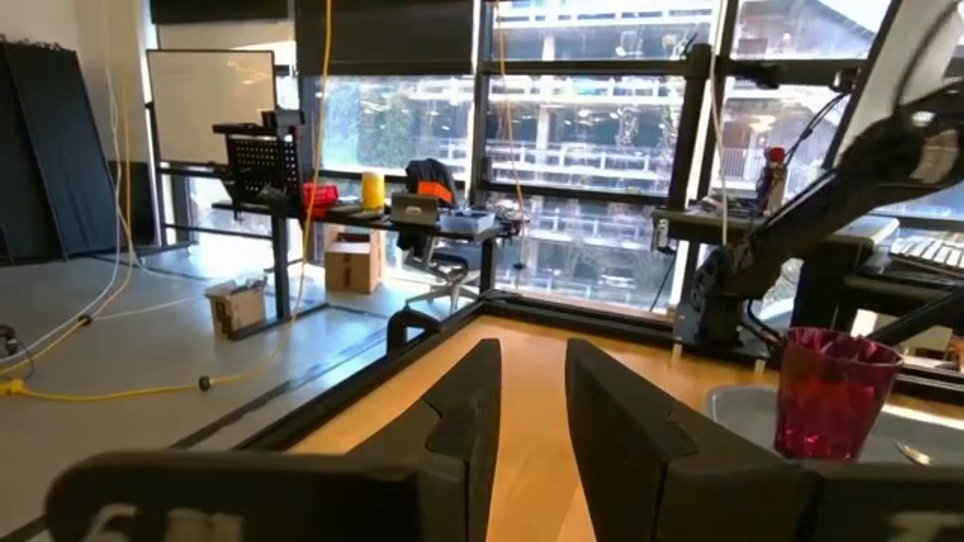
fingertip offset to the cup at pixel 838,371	Right 288 millimetres, then down 161 millimetres, then forward 262 millimetres.
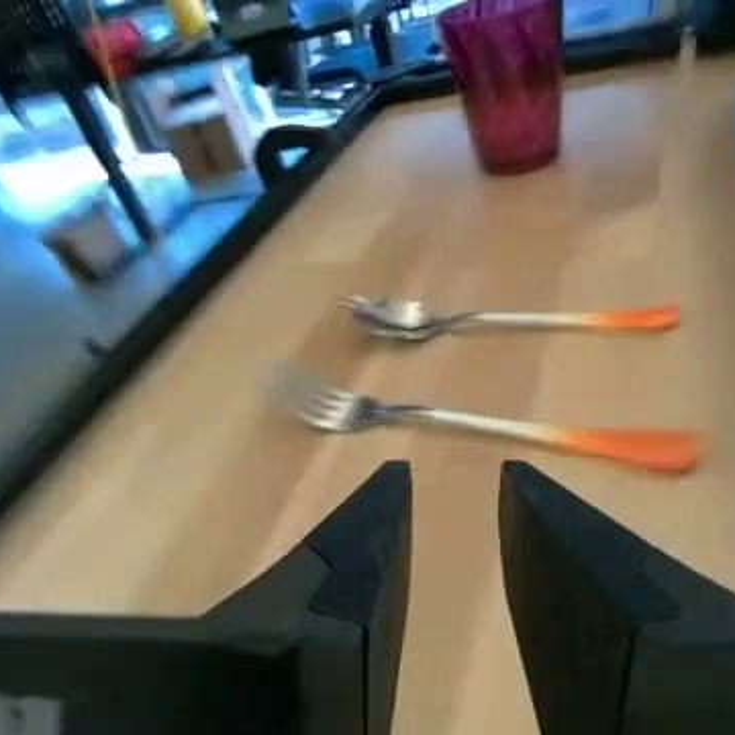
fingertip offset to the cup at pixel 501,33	Right 60 millimetres, then up 118 millimetres, then forward 383 millimetres.
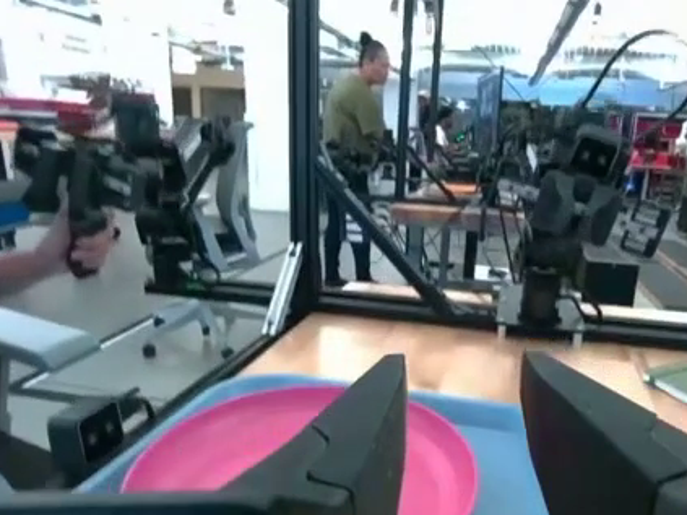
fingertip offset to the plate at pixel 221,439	Left 178 millimetres, then down 210 millimetres, then forward 268 millimetres.
